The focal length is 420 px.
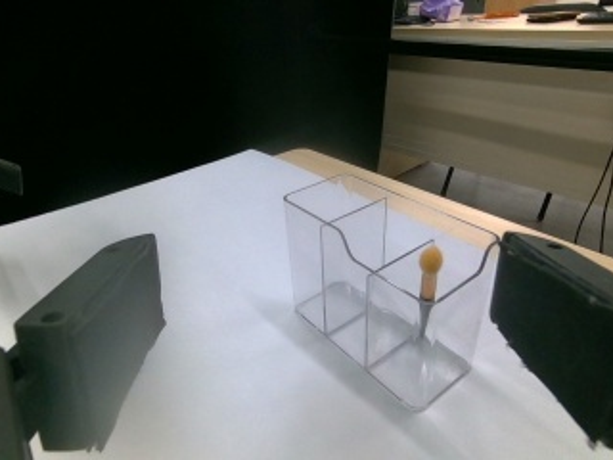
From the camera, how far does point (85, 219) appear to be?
49.1cm

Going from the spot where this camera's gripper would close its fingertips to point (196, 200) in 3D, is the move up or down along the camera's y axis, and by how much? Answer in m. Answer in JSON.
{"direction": "up", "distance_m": 0.044}

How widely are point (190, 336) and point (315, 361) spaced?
0.322 feet

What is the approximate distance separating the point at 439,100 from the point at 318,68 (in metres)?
0.589

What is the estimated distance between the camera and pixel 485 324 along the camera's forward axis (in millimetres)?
307

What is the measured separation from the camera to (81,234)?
45.7 centimetres

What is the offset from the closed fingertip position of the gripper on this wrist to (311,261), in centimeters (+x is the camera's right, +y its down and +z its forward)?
(-0.1, 1.5, 16.9)

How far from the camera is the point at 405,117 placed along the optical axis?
1.716 metres

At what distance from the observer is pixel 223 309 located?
1.107ft

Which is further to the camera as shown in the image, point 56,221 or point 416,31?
point 416,31

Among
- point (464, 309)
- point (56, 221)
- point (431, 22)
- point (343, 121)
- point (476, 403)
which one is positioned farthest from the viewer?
point (431, 22)

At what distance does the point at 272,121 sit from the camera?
3.793 ft

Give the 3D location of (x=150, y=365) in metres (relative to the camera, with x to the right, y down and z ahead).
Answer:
(-0.111, 0.096, 0.290)

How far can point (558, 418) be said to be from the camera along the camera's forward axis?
0.241 metres

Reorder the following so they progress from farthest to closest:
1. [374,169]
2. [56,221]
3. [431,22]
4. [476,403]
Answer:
[431,22] → [374,169] → [56,221] → [476,403]

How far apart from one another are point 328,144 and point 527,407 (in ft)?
3.774

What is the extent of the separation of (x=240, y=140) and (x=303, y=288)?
2.810 ft

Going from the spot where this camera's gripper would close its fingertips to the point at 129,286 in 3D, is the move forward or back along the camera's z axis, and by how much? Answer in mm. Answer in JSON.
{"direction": "back", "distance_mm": 36}

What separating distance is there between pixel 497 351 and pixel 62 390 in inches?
11.22

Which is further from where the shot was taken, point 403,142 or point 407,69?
point 403,142

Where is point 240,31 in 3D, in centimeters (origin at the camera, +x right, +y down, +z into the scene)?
(-16.1, -48.3, 100.3)

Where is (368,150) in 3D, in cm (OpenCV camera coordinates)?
(21.5, -27.7, 145.9)

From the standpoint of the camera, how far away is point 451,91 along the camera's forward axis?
5.007ft

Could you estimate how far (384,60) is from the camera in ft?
4.478

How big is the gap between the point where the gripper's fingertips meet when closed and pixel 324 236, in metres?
0.145

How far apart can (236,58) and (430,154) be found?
3.174 ft
